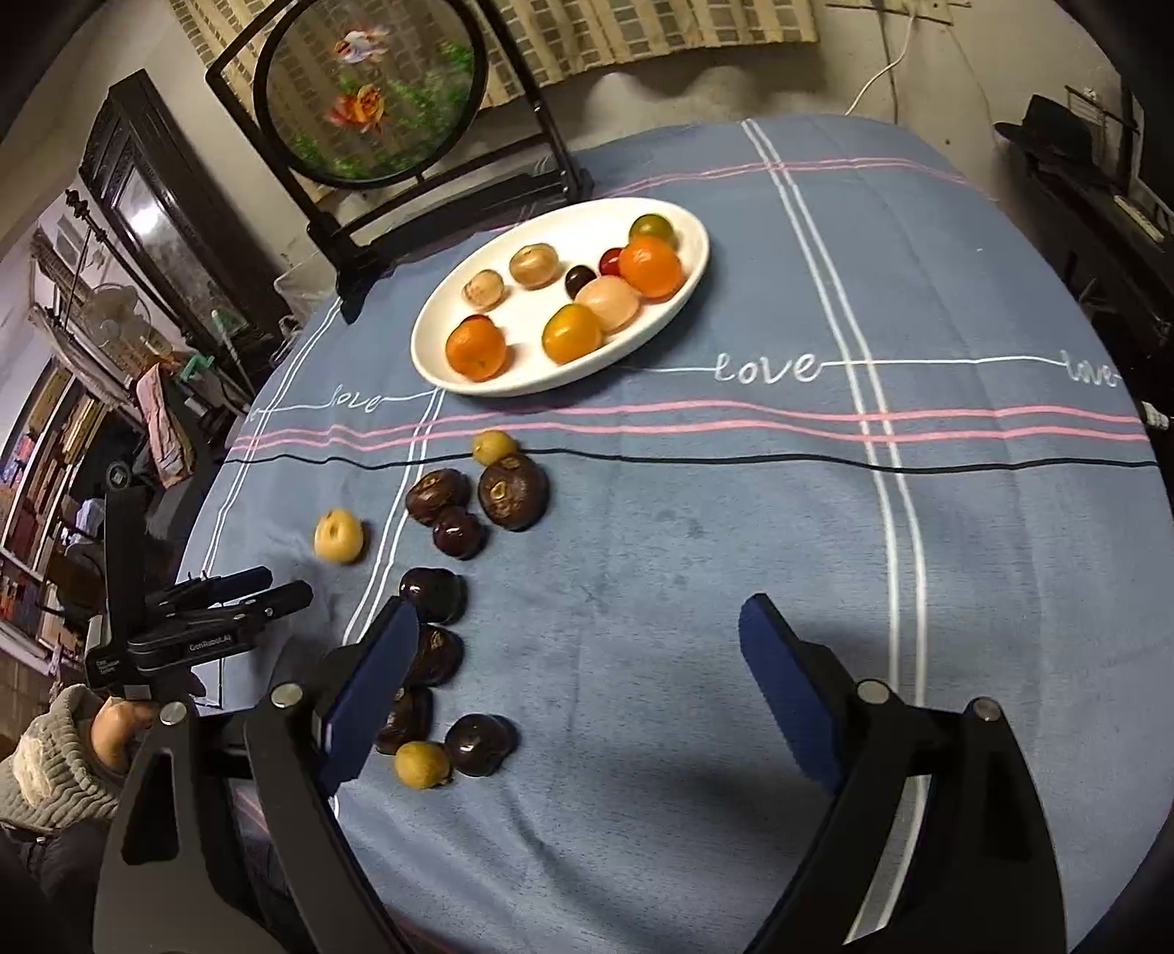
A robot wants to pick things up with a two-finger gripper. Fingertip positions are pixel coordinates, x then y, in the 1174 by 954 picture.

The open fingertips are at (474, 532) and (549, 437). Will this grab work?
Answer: No

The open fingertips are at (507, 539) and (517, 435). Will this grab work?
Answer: Yes

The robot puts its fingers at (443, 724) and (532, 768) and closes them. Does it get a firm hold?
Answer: Yes

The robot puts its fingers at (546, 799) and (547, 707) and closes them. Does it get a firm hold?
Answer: No

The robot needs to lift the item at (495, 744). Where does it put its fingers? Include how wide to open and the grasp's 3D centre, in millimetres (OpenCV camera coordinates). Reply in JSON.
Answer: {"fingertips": [[484, 694], [484, 797]], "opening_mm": 55, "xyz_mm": [-48, 132, 191]}

